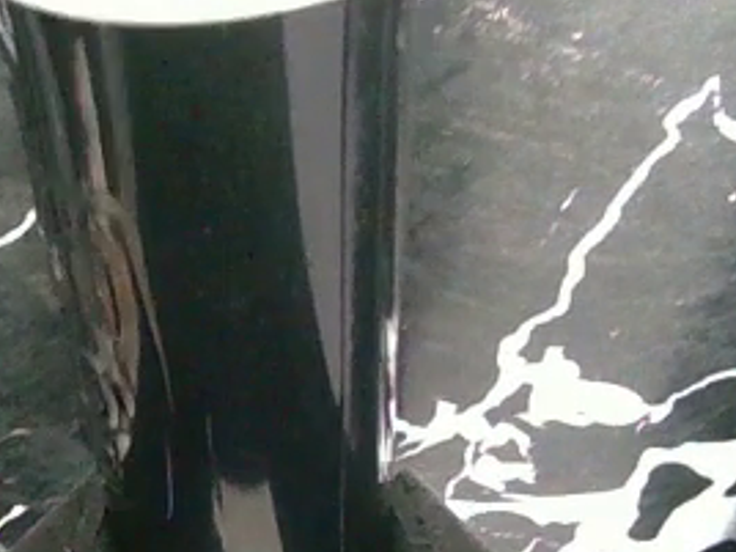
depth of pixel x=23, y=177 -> 12.5cm.
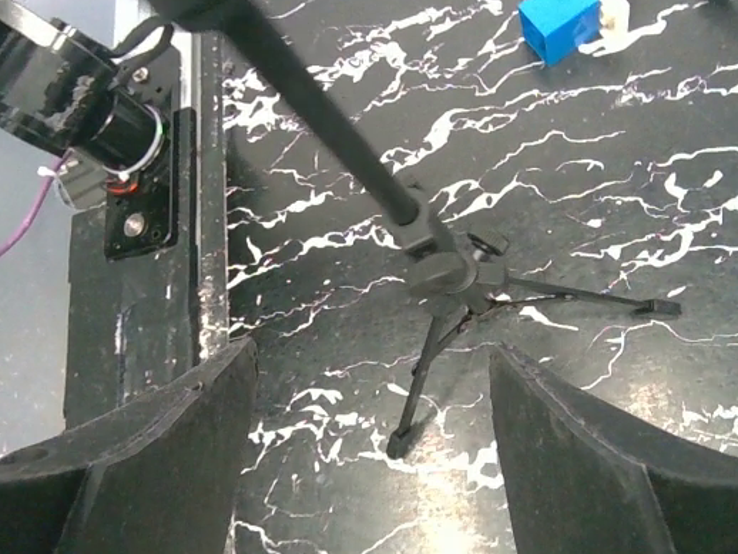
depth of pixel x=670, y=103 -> 33.4cm.
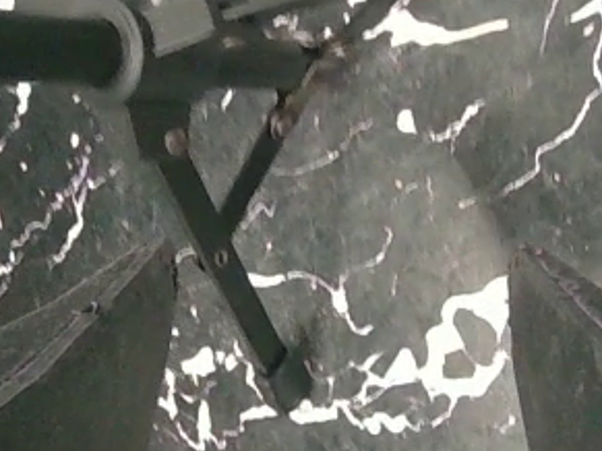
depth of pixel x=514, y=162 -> 21.3cm.
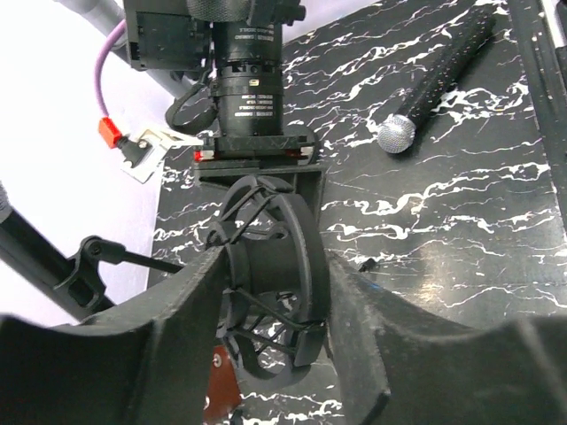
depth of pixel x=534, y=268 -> 39.5cm.
